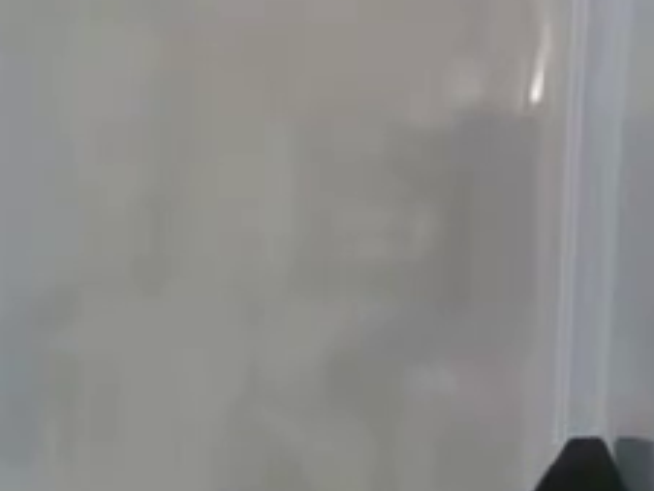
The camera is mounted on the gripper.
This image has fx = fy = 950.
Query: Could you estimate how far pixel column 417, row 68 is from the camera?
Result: 8.5 inches
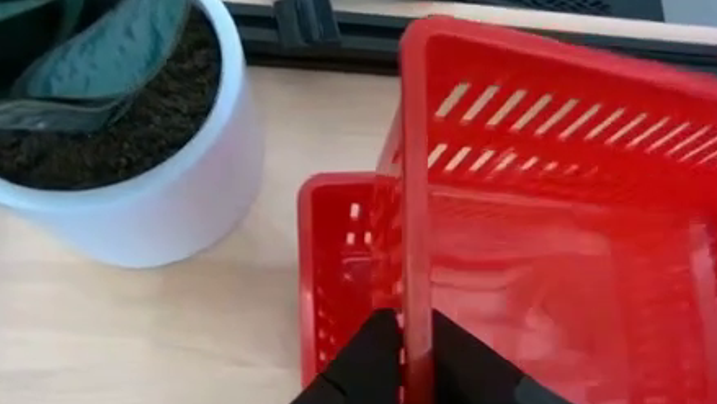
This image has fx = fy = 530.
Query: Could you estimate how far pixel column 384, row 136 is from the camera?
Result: 10.2 inches
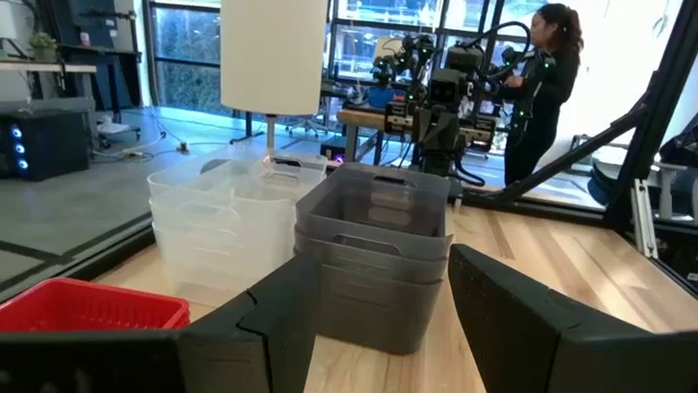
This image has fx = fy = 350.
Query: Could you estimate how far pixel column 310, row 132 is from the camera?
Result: 152.1 inches
